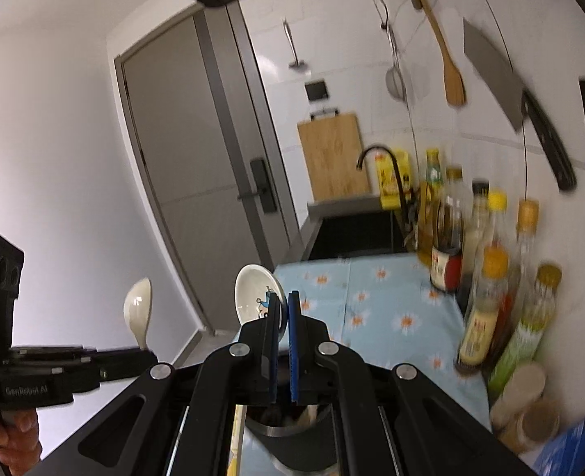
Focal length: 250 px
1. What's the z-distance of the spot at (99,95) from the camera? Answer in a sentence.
I'd say 101.7 centimeters.
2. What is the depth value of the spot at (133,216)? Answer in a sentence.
It's 134.2 centimeters away.
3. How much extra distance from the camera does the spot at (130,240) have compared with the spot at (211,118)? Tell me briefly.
Something like 19.7 centimeters.
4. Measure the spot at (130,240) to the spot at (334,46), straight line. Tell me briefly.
Best guess: 151.6 centimeters.
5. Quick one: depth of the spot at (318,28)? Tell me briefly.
About 80.0 centimeters from the camera.
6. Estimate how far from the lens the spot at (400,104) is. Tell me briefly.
Around 87.4 centimeters.
